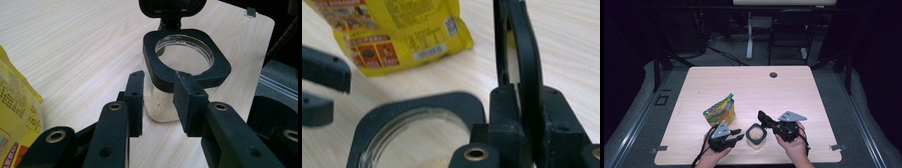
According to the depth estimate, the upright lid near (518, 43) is 7.8 centimetres from the camera.
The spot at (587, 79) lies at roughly 25.6 centimetres from the camera.
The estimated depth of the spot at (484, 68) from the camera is 29.8 centimetres.
